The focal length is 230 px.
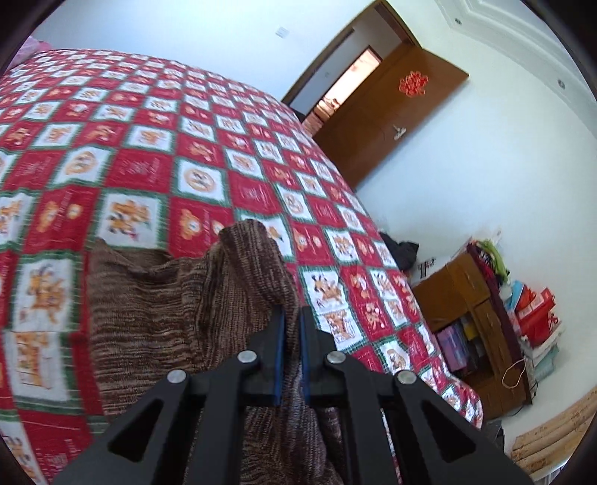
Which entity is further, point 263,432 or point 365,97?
point 365,97

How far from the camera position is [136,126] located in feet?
0.965

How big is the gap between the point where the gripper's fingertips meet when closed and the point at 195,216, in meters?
0.208

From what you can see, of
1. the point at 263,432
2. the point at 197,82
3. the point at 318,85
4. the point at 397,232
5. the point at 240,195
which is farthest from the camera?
the point at 318,85

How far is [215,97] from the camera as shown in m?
0.588

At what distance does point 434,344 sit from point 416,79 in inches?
99.27

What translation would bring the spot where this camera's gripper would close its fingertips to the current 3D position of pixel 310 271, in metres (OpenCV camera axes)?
(0.030, -0.006, 0.229)

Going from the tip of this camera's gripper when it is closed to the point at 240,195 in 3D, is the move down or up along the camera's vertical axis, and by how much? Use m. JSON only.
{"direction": "up", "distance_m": 0.128}

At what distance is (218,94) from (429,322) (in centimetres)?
165.7

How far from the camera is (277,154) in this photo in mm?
548

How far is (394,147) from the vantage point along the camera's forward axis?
195.2cm

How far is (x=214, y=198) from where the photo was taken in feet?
1.039

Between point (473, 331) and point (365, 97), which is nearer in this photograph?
point (473, 331)

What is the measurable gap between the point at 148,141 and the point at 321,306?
0.390 m

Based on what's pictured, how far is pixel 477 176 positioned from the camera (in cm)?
139.4

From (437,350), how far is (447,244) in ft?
5.026

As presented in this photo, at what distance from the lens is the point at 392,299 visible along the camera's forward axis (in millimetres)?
455

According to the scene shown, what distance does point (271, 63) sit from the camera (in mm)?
1512

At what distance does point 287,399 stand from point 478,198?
6.905ft

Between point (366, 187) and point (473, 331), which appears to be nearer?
point (473, 331)

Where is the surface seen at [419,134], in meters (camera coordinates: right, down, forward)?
(1.274, -1.186, 1.786)

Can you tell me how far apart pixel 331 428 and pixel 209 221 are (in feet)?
0.884

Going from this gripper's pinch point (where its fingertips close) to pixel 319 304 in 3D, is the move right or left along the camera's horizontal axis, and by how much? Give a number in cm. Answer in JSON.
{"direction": "right", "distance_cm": 4.0}

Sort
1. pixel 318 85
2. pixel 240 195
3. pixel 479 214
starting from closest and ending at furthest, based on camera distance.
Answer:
pixel 240 195
pixel 479 214
pixel 318 85

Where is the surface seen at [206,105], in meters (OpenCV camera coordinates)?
(-0.243, -0.420, 0.512)

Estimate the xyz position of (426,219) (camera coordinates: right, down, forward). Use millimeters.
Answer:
(1223, -302, 1794)

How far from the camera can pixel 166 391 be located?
0.057 metres
